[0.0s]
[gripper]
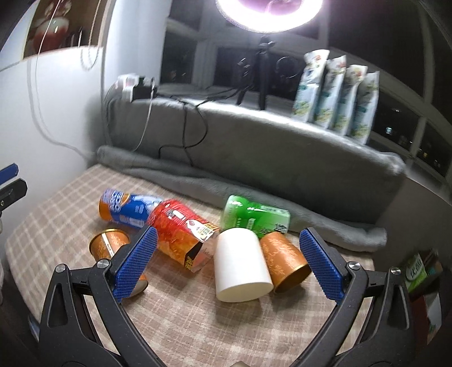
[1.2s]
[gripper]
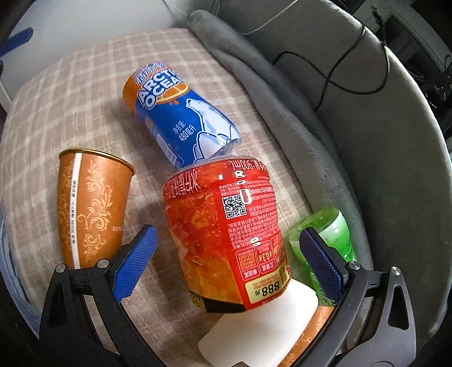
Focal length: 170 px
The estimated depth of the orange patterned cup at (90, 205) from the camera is 3.4 in.
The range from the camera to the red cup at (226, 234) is 3.6 in.
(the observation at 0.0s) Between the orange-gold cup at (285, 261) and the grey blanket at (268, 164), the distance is 7.8 in.
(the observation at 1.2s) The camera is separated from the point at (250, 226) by 3.8 in.
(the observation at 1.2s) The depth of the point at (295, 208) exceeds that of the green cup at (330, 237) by 2.9 in.
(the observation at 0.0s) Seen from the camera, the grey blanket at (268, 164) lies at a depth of 13.7 in.
